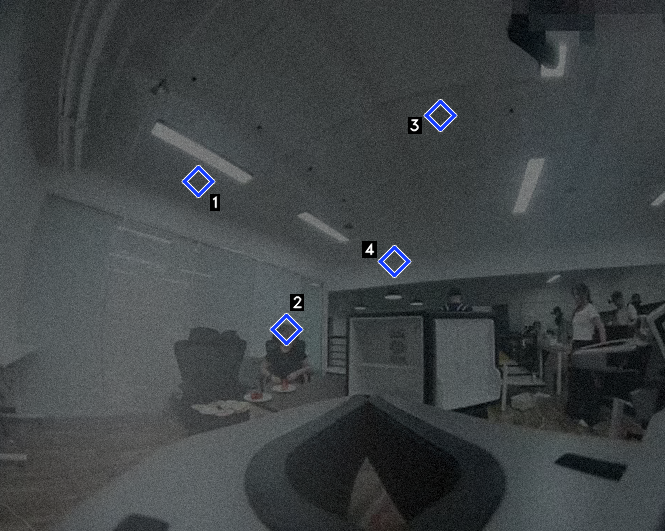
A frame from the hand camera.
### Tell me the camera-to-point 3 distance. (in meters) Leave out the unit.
2.29

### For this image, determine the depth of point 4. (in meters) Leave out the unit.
4.58

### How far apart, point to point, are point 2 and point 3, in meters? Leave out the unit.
3.36

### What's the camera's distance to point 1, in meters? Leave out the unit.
3.20

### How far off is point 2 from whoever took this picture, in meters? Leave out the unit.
2.49

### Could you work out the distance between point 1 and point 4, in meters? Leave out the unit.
4.03

